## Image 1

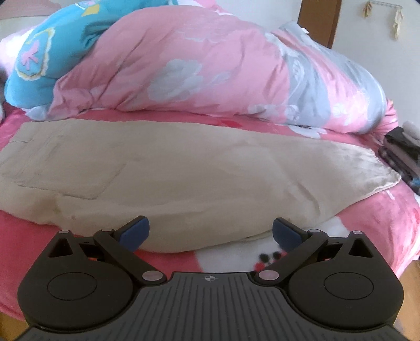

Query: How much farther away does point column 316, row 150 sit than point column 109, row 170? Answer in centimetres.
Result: ~16.3 centimeters
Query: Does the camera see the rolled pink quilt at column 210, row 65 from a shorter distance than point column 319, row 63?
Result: yes
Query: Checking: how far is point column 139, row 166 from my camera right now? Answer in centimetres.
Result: ~23.4 centimeters
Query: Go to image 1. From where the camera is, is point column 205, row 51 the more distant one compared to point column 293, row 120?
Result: no
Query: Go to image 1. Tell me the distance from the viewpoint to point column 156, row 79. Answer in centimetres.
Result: ~33.9 centimeters
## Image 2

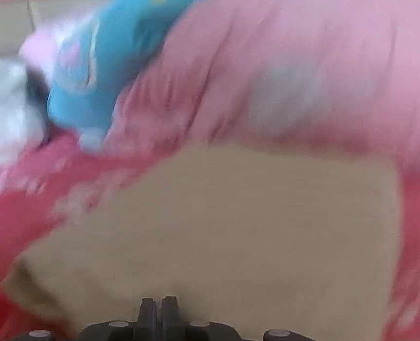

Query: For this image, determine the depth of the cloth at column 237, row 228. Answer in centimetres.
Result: ~25.2 centimeters
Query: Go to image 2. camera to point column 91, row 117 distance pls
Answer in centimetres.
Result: ~58.3 centimeters
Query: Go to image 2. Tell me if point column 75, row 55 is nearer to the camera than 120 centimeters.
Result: yes
